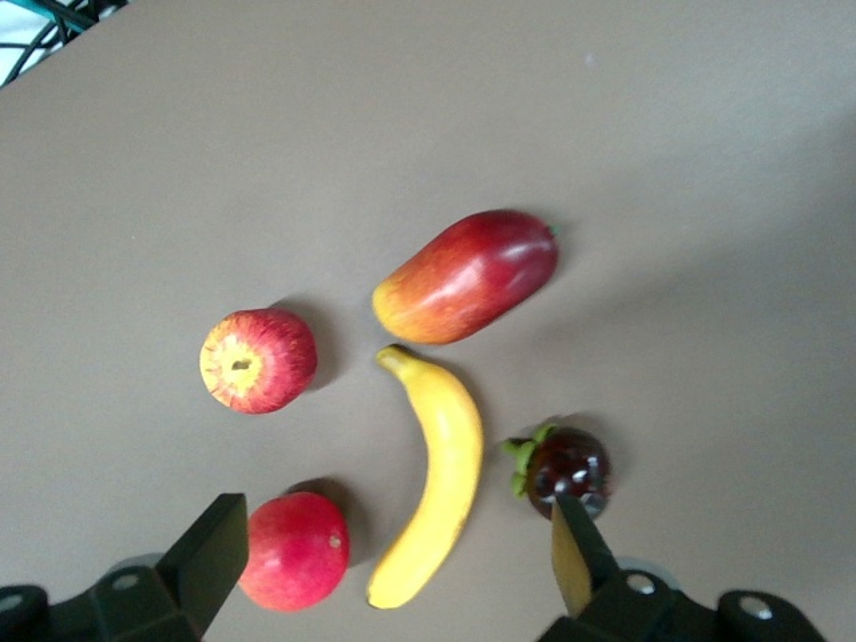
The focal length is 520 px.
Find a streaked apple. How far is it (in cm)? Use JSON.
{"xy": [257, 361], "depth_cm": 32.7}
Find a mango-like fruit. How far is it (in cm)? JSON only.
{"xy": [466, 276], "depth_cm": 30.6}
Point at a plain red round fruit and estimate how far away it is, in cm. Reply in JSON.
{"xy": [297, 550], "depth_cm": 33.9}
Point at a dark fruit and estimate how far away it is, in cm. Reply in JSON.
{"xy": [566, 471], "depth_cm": 31.7}
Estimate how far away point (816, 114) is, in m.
0.32
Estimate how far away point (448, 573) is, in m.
0.39
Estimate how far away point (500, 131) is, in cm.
34.4
